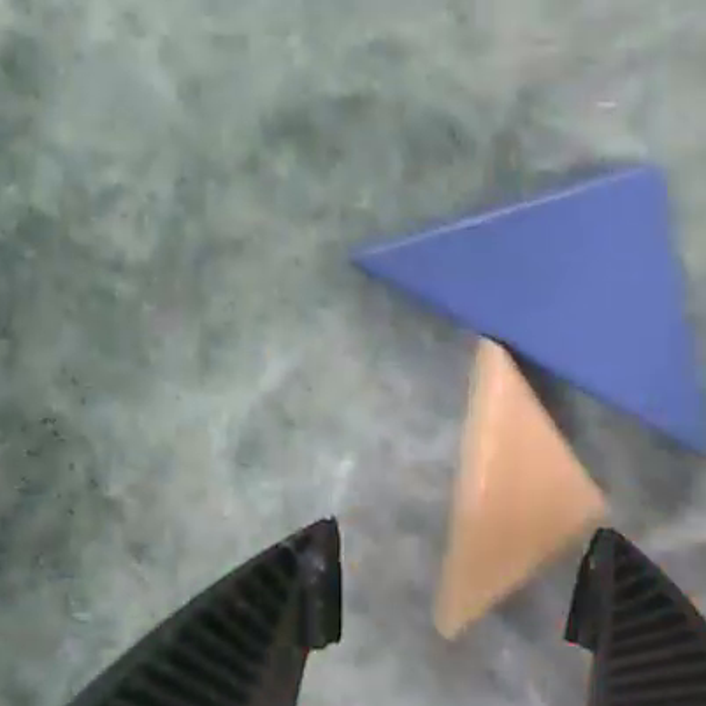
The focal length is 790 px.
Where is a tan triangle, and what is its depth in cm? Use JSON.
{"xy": [529, 499], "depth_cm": 12.6}
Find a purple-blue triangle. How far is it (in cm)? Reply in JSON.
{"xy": [568, 276], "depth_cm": 11.8}
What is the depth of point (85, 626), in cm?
13.6
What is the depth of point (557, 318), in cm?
11.9
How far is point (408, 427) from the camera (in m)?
0.131
